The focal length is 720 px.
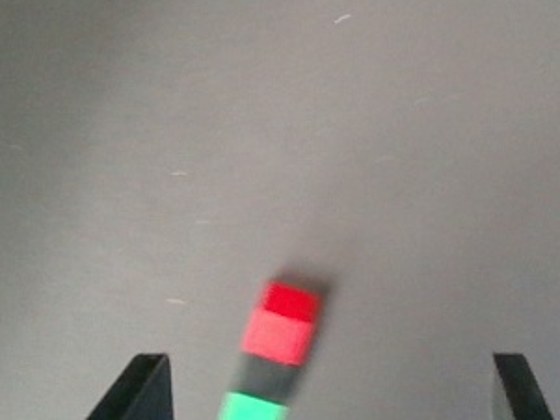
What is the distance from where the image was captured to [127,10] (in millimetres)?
436

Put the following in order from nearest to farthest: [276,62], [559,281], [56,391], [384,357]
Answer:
1. [276,62]
2. [559,281]
3. [384,357]
4. [56,391]

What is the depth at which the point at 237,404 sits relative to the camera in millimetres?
500

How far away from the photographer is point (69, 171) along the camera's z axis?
0.486 metres

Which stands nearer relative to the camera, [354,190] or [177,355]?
[354,190]

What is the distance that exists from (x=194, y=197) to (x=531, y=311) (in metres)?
0.237

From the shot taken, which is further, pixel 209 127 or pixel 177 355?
pixel 177 355

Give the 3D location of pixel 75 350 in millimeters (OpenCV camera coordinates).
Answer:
(-143, 98, 541)

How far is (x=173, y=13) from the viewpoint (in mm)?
433

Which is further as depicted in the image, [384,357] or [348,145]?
[384,357]

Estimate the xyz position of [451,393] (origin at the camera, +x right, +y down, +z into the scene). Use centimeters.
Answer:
(12.2, 12.9, 51.3)

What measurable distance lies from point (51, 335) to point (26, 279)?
0.045 meters

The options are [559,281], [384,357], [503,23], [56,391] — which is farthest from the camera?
[56,391]

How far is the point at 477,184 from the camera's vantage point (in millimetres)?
448

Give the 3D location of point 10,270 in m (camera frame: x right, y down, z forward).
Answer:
(-0.183, 0.040, 0.522)

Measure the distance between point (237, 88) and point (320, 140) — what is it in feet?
0.200

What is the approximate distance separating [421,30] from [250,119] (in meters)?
0.120

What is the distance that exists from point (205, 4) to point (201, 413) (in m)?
0.296

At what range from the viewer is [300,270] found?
491mm

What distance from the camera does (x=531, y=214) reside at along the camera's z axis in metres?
0.451

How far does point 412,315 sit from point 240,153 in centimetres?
16.0

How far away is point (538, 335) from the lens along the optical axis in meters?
0.485

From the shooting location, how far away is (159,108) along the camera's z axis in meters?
0.459
